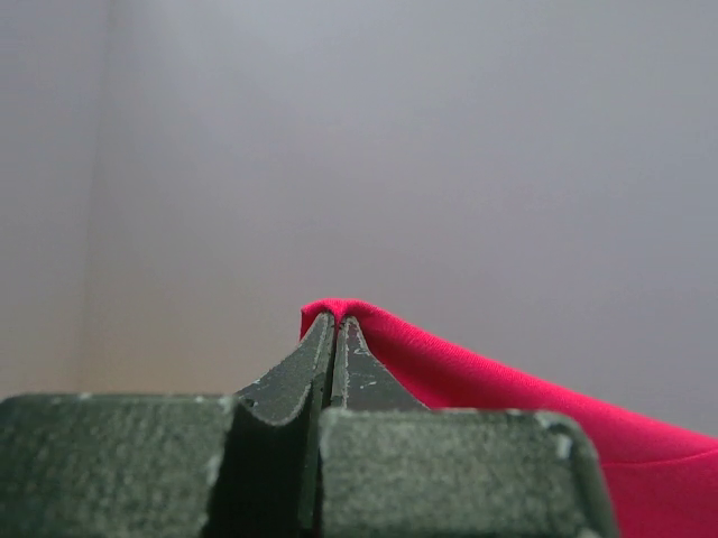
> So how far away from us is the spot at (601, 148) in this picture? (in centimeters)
That's 52.1 centimeters.
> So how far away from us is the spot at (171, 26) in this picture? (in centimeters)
That's 63.6 centimeters.
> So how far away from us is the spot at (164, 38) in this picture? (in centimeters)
That's 63.9 centimeters.
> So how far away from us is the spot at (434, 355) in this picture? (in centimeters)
That's 15.5 centimeters.
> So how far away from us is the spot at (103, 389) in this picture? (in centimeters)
That's 70.7 centimeters.
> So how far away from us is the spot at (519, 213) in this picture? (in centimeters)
That's 56.1 centimeters.
